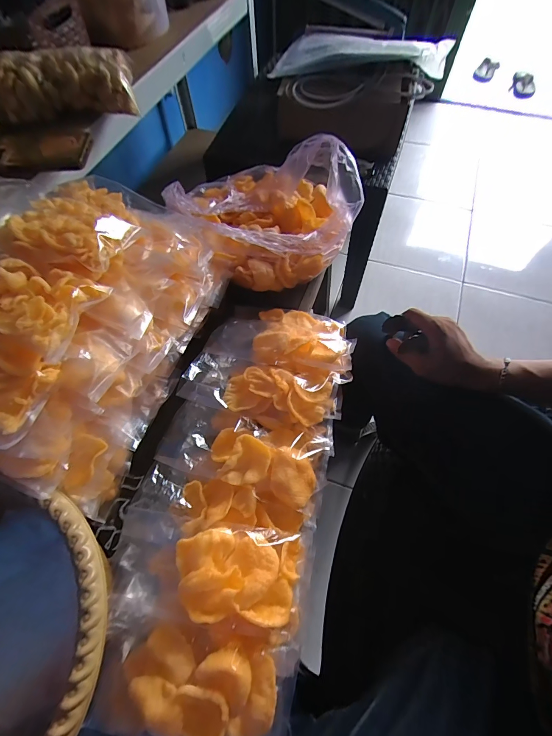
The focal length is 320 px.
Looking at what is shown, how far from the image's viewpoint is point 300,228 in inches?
21.62

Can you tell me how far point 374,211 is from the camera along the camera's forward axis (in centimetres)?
78.3

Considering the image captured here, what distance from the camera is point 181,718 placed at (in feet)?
0.881

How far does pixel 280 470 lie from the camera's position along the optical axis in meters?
0.361

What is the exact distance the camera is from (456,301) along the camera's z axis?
3.700ft

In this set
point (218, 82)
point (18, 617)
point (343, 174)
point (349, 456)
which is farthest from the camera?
point (218, 82)

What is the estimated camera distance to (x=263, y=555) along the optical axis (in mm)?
322

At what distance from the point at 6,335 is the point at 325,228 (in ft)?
1.396

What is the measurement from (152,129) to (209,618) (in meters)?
1.382

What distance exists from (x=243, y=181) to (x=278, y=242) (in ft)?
0.716

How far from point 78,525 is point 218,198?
0.550m

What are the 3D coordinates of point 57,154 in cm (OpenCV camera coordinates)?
(-32.2, -31.4, 47.6)

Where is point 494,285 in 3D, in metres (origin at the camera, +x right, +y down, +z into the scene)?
(0.770, -0.290, 1.138)

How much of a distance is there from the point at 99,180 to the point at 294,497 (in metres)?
0.421

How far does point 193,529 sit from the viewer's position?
1.133 feet

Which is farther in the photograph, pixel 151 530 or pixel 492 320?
pixel 492 320

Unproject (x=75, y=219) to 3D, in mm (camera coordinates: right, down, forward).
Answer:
(-180, -134, 290)

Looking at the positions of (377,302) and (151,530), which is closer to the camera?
(151,530)

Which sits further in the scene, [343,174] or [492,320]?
[492,320]

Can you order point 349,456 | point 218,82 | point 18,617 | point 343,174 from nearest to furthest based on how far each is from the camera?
point 18,617, point 343,174, point 349,456, point 218,82

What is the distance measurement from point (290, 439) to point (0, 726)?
0.379 meters

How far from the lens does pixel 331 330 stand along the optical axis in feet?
1.603

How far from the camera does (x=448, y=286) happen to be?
113.5 centimetres
